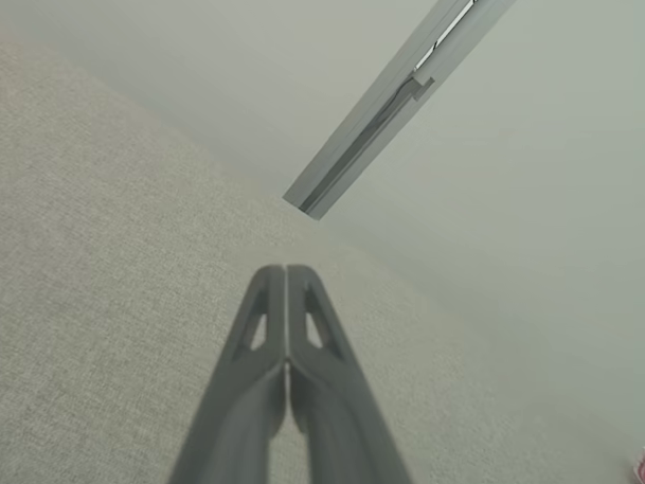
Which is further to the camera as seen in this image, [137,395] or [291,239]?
[291,239]

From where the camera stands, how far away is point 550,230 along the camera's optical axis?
800mm

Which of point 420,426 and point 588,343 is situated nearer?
point 420,426

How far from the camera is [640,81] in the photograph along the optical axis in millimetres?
697

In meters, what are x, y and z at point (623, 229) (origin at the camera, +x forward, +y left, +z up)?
(0.797, -0.451, 0.019)

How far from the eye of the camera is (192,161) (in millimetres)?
394

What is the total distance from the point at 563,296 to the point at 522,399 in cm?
44.8

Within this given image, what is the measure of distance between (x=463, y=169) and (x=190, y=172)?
0.484 m

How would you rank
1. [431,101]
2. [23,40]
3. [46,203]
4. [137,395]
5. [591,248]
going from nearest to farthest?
1. [137,395]
2. [46,203]
3. [23,40]
4. [431,101]
5. [591,248]

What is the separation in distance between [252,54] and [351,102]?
0.472 ft

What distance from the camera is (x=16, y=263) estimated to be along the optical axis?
0.705ft

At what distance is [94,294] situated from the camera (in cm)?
23.0

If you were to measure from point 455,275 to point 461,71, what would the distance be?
1.037 feet

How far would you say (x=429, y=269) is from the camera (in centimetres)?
83.2

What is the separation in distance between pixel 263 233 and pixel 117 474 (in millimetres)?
218

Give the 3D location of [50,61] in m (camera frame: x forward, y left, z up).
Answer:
(0.370, 0.201, 0.133)

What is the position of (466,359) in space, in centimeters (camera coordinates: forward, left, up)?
(45.0, -12.3, -10.1)

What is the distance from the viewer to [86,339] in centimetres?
21.1

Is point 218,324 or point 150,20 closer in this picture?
point 218,324

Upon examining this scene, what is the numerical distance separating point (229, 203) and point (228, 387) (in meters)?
0.311

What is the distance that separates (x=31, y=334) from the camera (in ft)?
0.645

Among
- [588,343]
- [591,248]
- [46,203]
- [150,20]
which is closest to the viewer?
[46,203]

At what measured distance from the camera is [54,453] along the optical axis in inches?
6.76
